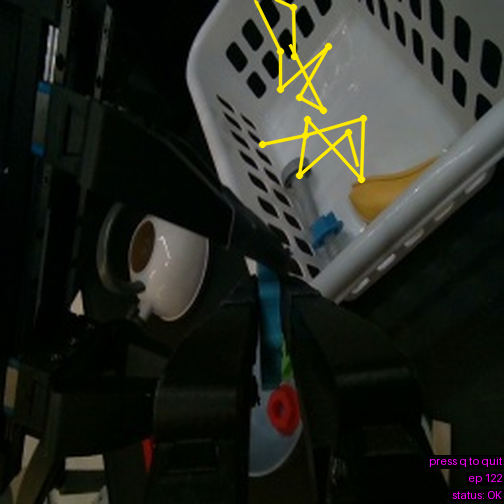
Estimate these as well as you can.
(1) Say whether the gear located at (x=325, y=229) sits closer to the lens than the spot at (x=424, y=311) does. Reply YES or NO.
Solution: NO
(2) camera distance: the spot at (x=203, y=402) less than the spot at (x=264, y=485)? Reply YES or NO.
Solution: YES
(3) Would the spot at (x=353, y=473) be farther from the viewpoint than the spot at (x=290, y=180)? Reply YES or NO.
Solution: NO
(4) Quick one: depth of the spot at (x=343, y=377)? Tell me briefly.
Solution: About 72 mm from the camera.
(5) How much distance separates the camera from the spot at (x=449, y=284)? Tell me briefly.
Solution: Looks like 242 mm.
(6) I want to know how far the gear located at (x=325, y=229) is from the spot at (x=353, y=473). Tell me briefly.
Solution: Roughly 233 mm.
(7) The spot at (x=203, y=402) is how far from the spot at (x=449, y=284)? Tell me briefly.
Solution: Just about 239 mm.
